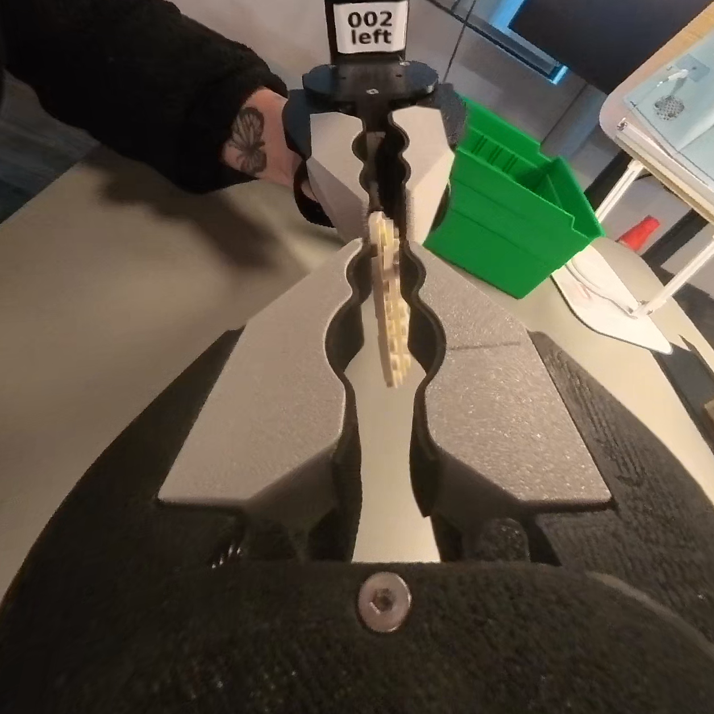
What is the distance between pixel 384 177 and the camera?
23.0 centimetres

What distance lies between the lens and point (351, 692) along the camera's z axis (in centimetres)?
5.0

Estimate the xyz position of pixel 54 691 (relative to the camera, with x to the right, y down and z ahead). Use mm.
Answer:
(-28, 31, 52)

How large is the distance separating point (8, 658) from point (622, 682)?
64mm

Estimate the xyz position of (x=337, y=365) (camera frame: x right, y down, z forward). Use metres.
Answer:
(-0.003, 0.000, 0.100)

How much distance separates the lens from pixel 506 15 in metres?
2.223

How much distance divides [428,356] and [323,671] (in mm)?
63

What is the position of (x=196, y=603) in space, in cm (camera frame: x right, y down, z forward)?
(-1.7, 2.6, 5.7)

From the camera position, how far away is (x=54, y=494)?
188 millimetres

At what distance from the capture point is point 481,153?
0.527m

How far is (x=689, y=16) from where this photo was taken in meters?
1.062

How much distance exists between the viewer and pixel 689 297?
3.209 meters

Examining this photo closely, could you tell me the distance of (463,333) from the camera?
93mm

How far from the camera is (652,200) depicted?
271.5cm
